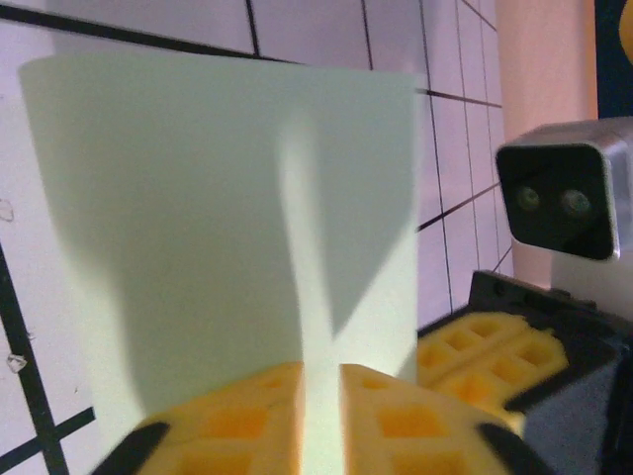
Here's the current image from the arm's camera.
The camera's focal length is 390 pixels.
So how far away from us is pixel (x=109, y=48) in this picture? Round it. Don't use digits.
Eleven centimetres.
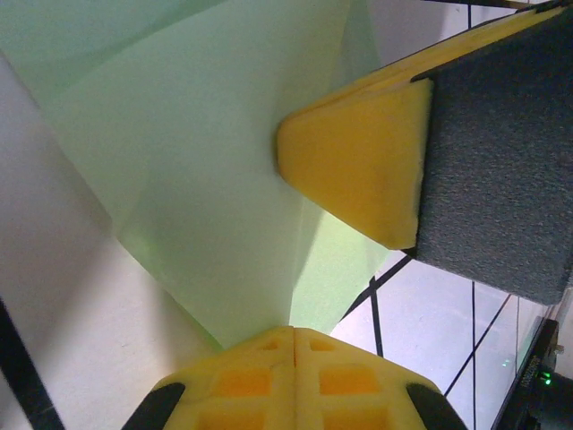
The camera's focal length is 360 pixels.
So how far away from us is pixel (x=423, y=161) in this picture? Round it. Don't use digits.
Seven centimetres.
